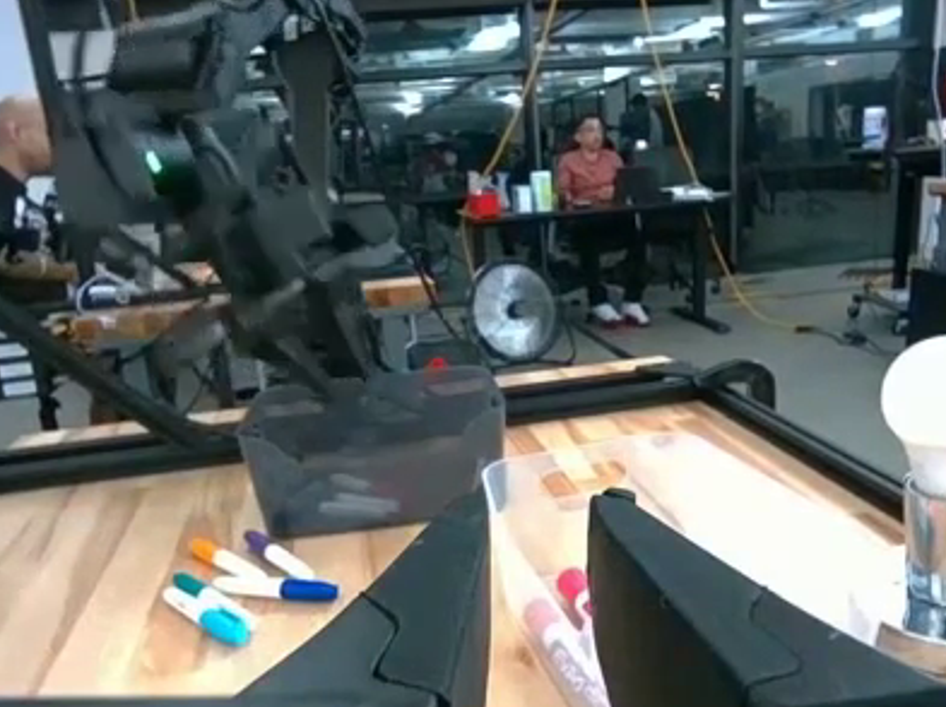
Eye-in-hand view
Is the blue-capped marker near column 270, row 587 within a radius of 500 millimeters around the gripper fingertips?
yes
